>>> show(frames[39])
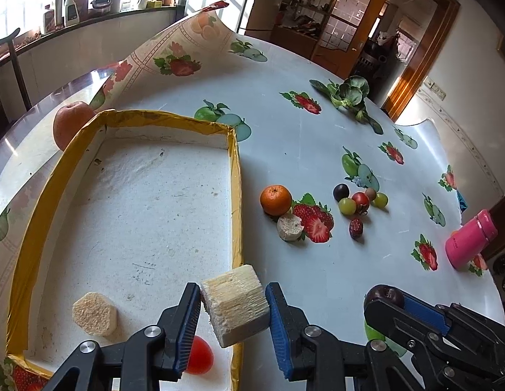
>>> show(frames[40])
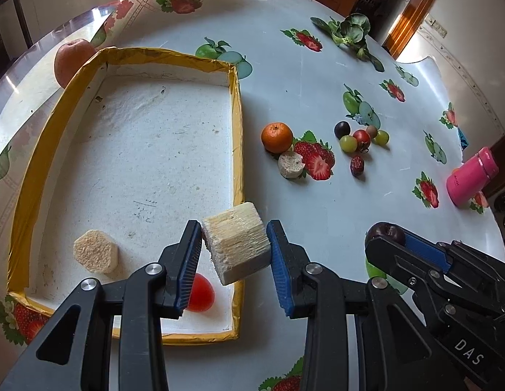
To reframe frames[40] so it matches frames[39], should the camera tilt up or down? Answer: up
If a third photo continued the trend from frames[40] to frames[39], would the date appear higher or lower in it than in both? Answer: lower
